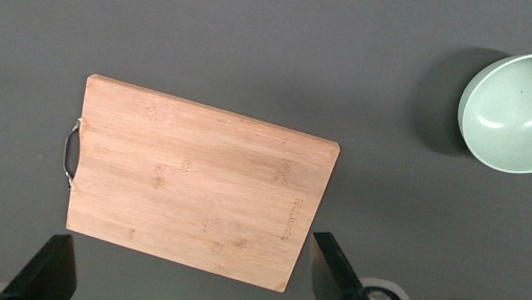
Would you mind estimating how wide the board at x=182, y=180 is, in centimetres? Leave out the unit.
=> 32.4
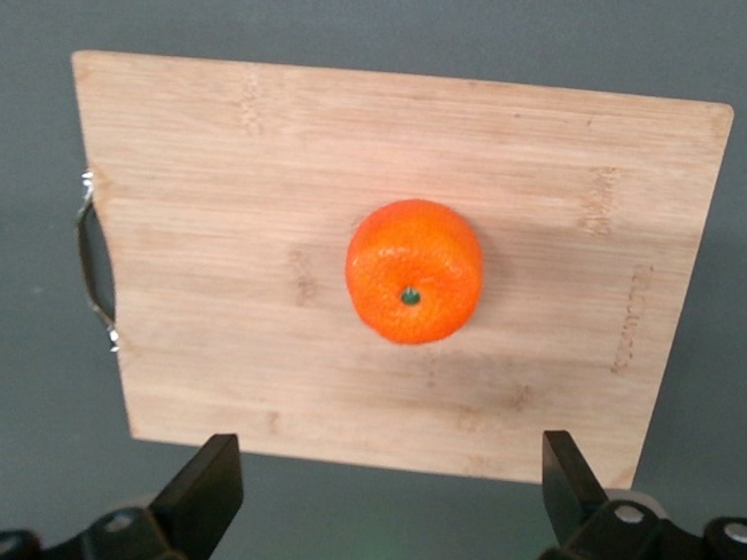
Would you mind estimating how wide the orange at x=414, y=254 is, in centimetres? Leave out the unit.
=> 6.3
